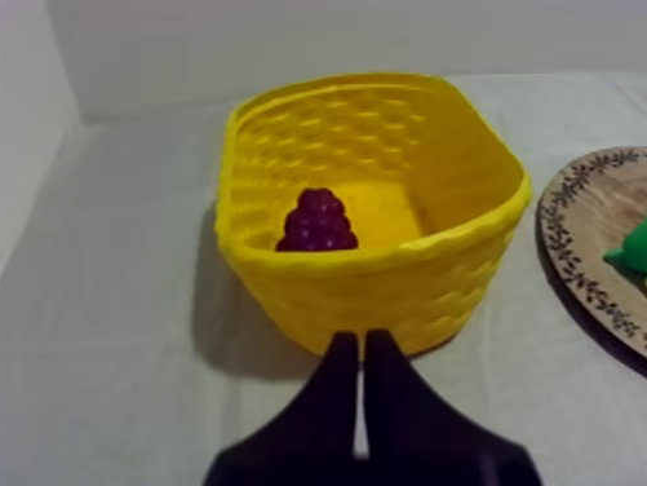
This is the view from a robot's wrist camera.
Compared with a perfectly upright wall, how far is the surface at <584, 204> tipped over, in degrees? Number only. 84
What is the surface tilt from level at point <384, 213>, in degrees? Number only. 1
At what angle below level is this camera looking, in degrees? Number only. 41
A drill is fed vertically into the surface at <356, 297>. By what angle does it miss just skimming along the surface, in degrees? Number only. 5
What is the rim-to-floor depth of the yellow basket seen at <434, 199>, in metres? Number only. 0.113
